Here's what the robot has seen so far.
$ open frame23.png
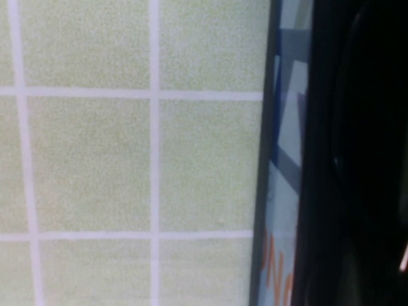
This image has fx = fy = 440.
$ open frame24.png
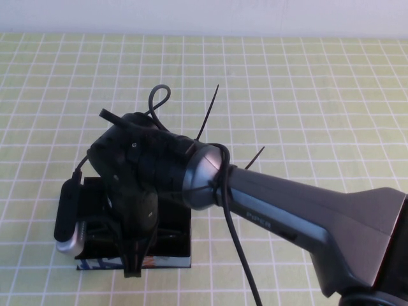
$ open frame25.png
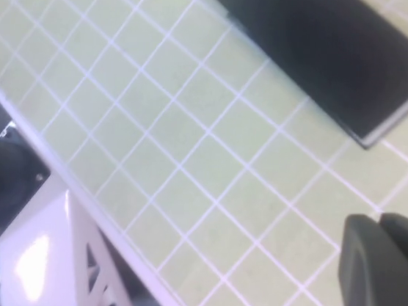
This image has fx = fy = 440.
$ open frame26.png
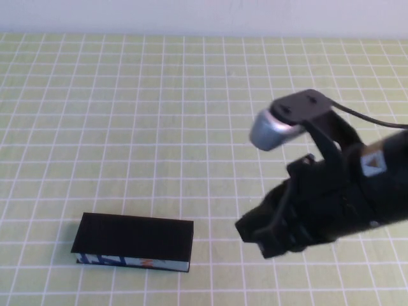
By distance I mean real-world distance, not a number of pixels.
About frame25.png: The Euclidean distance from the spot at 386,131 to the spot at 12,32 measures 42 cm.
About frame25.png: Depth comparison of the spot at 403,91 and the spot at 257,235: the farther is the spot at 257,235.
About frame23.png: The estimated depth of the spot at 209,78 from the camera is 13 cm.
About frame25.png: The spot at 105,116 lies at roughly 44 cm from the camera.
